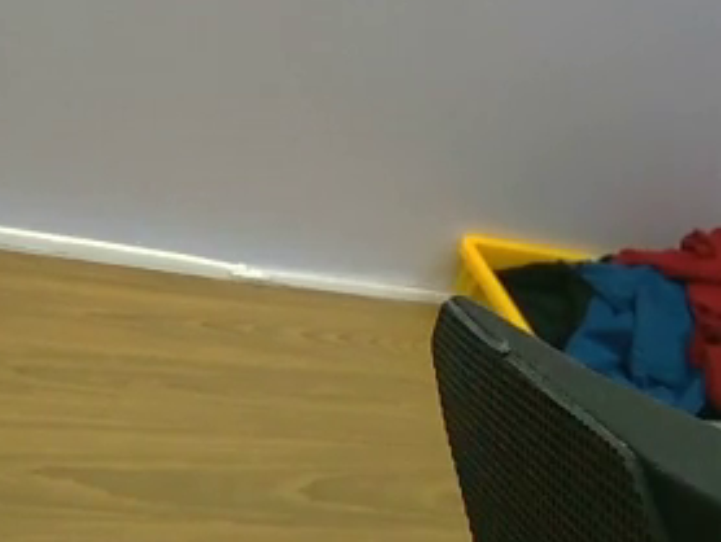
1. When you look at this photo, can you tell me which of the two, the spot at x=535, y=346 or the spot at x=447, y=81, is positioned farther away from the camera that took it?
spot at x=447, y=81
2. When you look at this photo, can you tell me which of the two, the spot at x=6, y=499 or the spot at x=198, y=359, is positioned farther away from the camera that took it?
spot at x=198, y=359
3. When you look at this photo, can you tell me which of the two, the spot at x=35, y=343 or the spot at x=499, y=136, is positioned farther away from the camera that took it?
spot at x=499, y=136
